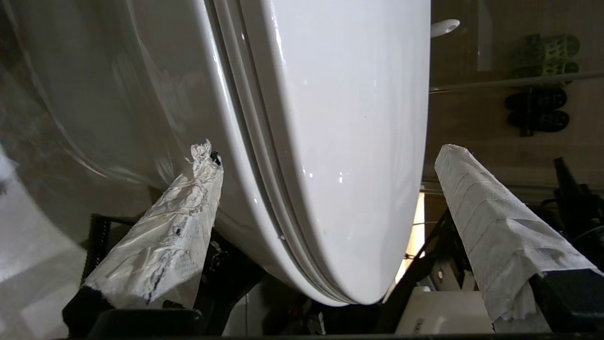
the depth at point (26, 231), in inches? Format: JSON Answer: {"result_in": 17.9}
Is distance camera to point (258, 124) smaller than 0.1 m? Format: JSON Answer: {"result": false}
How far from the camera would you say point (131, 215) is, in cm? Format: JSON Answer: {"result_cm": 57.0}
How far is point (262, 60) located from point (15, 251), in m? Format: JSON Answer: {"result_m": 0.508}
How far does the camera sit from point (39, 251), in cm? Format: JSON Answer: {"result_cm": 46.8}
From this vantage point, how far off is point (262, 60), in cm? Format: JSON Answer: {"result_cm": 17.9}
